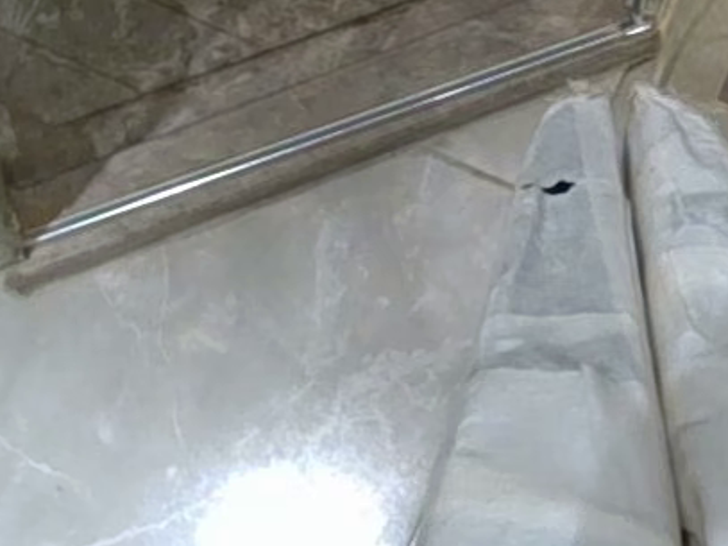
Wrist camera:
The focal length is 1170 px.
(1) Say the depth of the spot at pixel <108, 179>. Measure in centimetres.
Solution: 96.1
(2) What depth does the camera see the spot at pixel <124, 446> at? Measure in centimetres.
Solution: 94.1
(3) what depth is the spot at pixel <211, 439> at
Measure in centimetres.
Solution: 93.6
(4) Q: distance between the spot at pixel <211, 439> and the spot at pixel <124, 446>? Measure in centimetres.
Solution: 6.7
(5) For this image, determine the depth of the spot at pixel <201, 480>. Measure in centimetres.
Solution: 93.1
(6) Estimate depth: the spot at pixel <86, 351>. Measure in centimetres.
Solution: 95.6
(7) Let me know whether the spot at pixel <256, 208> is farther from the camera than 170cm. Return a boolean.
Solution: false
